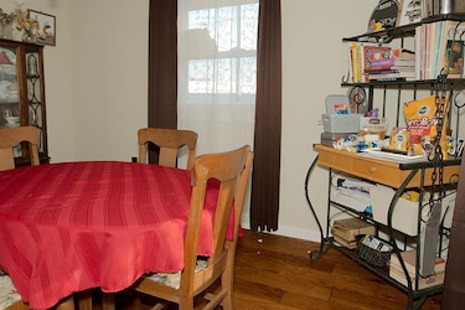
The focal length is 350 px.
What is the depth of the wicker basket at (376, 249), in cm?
224.8
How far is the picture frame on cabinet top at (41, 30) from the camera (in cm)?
347.5
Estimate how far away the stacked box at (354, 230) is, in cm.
253.1
